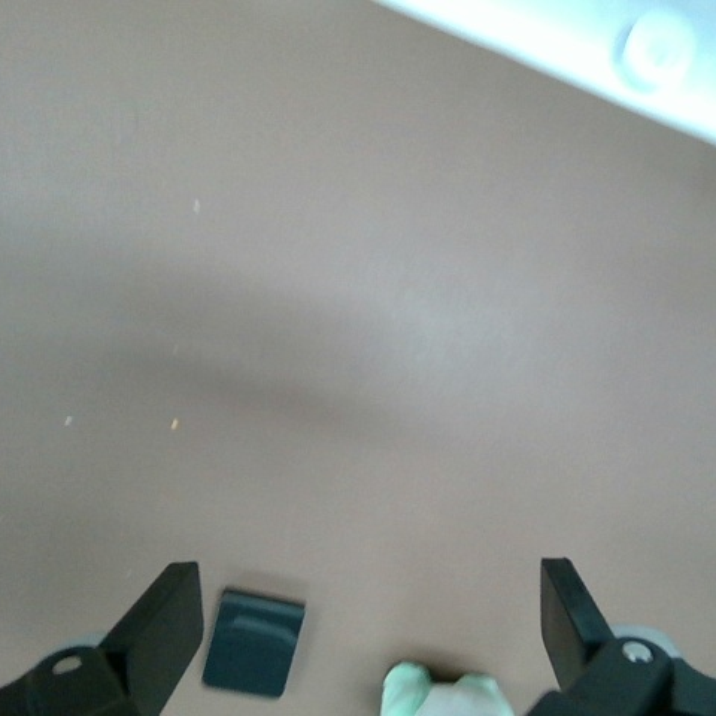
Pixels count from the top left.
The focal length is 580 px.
remaining stroke from the gripper tips to the plush toy near (x=410, y=694):
0.276 m.
the plush toy near (x=410, y=694) up/down offset (gripper frame):
0.246 m down.
the plush toy near (x=410, y=694) lateral displacement from the fingertips:
0.015 m to the right.
